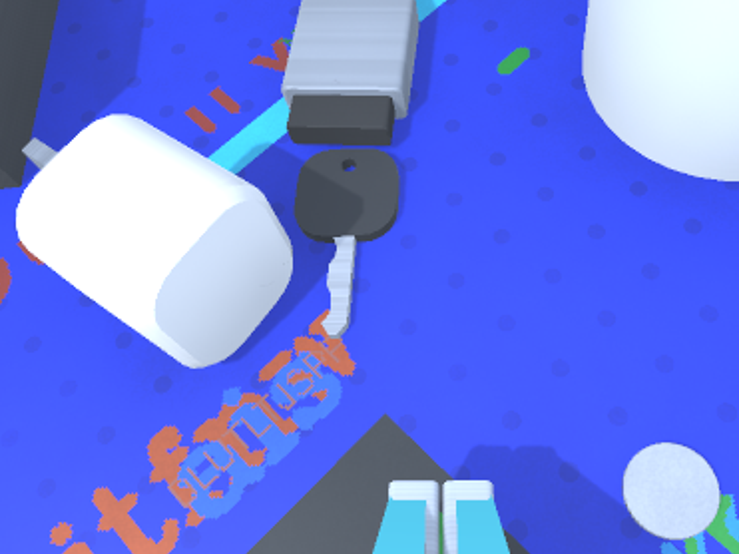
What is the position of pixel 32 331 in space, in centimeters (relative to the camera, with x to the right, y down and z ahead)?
(-8.3, 1.4, 19.0)

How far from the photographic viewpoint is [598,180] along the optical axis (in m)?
0.180

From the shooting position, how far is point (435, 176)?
0.620 feet

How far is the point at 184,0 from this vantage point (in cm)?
23.4

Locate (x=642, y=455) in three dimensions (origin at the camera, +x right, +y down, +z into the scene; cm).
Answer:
(5.7, 3.8, 14.7)

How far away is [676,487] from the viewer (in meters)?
0.143

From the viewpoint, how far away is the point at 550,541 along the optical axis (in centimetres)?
14.5

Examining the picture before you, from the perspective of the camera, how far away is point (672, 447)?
0.146 metres

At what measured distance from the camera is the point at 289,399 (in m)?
0.169

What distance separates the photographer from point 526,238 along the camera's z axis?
176 mm
